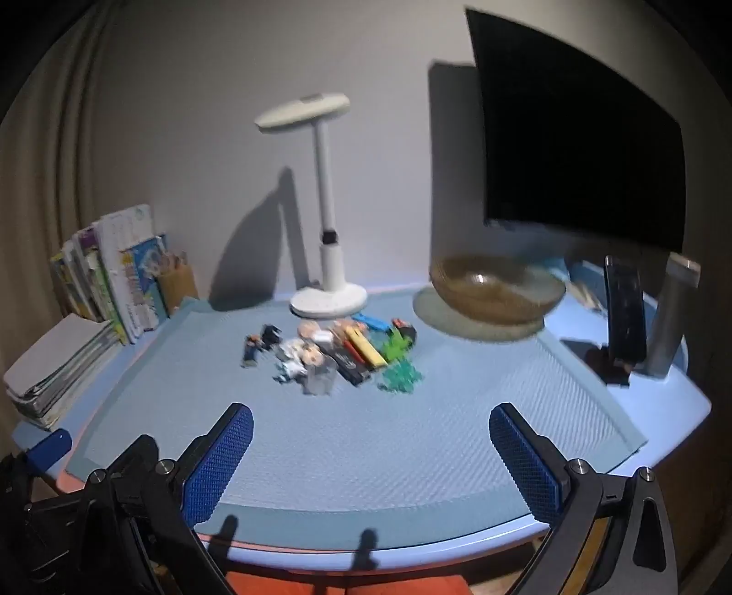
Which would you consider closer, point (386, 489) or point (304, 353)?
point (386, 489)

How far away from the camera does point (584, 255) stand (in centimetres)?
64.8

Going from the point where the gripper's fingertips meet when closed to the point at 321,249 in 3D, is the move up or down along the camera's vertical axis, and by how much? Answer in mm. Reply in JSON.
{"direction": "up", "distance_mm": 188}

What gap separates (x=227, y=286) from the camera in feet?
2.142

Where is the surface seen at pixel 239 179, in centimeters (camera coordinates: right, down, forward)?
(-29.2, -32.8, 53.6)

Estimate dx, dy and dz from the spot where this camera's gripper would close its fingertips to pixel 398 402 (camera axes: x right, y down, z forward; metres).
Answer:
(0.034, 0.056, 0.198)

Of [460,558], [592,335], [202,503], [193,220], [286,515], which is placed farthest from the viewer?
[193,220]

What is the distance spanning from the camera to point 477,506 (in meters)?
0.199

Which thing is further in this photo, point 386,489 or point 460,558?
point 386,489

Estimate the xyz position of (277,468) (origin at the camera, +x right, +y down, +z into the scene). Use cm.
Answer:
(-9.1, 14.5, 24.9)

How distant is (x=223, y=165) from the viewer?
51.5 centimetres

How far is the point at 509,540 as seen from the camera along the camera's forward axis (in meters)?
0.165

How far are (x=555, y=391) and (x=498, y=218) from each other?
1.197 ft

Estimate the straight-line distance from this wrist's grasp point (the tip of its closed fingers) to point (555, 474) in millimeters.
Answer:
88

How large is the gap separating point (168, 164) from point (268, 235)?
1.143 feet

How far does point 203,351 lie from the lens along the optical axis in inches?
17.43

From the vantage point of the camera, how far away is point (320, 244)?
56.1cm

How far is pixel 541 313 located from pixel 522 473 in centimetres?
39.5

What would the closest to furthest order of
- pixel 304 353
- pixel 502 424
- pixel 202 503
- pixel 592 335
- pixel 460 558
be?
pixel 202 503 → pixel 502 424 → pixel 460 558 → pixel 304 353 → pixel 592 335

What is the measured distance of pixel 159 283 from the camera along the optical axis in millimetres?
542

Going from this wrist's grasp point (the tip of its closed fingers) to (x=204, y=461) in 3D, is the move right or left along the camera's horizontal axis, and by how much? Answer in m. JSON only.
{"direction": "left", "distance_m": 0.050}

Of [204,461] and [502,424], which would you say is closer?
[204,461]

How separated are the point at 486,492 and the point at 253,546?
0.695 feet

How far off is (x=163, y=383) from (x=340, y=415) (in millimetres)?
302

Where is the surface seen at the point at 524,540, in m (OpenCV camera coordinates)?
(0.137, 0.190, 0.165)

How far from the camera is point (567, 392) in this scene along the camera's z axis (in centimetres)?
30.0

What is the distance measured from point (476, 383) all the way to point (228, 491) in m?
0.316
